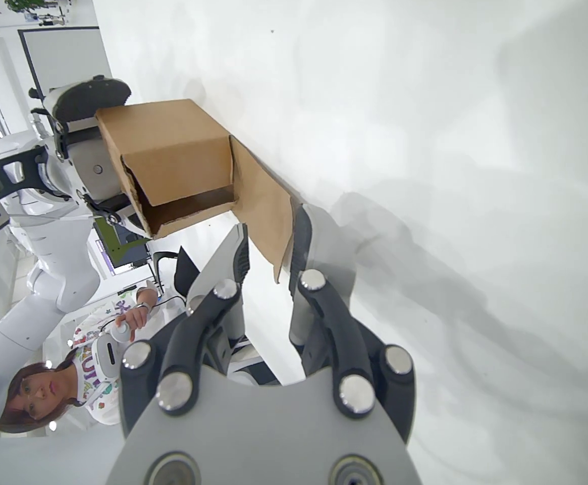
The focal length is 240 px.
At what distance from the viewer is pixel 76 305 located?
1.556 ft

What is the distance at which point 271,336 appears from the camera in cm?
30.6

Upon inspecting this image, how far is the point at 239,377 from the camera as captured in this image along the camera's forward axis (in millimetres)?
535

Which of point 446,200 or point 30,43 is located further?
point 30,43

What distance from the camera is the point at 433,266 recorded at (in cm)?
9.6

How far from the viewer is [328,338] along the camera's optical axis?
0.073 meters

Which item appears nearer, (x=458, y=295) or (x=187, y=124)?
(x=458, y=295)

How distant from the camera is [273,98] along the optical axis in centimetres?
12.5

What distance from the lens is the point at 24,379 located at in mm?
601

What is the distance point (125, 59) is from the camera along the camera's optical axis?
1.060 feet

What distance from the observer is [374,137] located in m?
0.091

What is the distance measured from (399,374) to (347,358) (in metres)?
0.015

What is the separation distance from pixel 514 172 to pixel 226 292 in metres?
0.092

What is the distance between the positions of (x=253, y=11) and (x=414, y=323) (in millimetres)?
174

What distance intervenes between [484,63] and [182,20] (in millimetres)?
217

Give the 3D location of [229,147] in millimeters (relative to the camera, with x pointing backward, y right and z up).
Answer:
(-180, -51, 75)

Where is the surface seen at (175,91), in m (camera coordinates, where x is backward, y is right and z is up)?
(-0.229, -0.125, 0.159)

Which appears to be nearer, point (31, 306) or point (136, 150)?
point (136, 150)

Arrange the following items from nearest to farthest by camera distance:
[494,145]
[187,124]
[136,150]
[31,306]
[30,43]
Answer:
[494,145] < [136,150] < [187,124] < [31,306] < [30,43]

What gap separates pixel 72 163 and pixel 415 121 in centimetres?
25.5

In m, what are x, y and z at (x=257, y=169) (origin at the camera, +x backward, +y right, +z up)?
(-0.163, -0.026, 0.051)

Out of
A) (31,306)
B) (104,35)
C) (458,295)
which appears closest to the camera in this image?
(458,295)

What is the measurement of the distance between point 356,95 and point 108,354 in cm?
101.5
